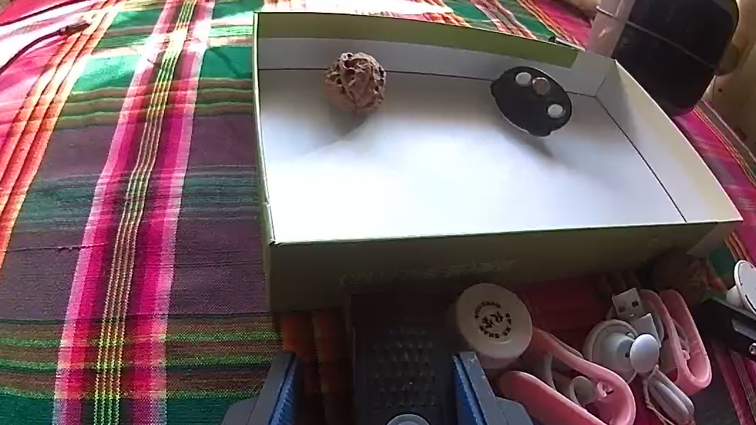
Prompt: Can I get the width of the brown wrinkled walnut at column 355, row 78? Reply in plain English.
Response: It's about 2.8 cm across.

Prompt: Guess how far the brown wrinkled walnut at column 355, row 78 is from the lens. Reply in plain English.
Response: Looks like 18.6 cm.

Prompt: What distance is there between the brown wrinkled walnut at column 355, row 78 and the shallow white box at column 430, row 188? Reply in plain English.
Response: It's about 6.0 cm.

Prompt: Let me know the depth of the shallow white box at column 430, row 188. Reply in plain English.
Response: About 18.5 cm.

